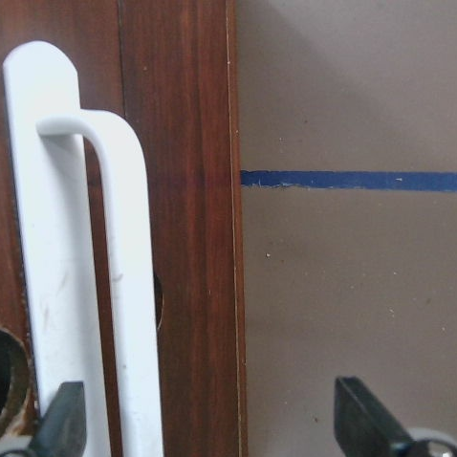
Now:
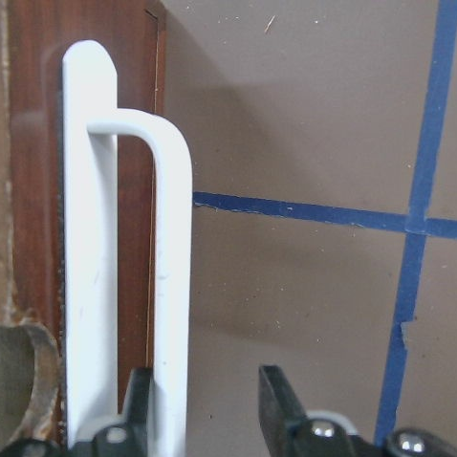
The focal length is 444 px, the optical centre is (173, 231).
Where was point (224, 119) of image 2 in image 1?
[311, 86]
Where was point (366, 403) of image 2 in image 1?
out of view
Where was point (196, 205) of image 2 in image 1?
[284, 185]
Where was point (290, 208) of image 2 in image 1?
[399, 179]
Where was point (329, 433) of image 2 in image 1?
on the gripper
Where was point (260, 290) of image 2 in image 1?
[367, 275]
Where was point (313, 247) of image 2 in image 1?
[431, 221]
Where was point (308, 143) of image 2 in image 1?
[417, 102]
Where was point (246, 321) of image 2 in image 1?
[351, 312]
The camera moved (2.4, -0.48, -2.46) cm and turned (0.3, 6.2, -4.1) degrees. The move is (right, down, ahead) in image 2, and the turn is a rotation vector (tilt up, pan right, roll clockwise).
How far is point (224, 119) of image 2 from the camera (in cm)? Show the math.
Match in image 1: (311, 86)
Lens distortion: small
With the camera's turn undone = (311, 86) rotated by (-0.3, -6.2, 4.1) degrees = (269, 101)
Disparity in x = 269 − 224 = 45 px
Pixels from centre = 269 − 173 = 96 px
Depth = (focal length × move right − pixels from centre × move ahead) / disparity = (444 × 2.4 − 96 × (-2.46)) / 45 = (1065.6 − (-236.16)) / 45 = 1301.76 / 45 = 28.9 cm
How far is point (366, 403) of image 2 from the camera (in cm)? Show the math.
Match in image 1: out of view, so can't triangulate
Depth ≈ 26.4 cm
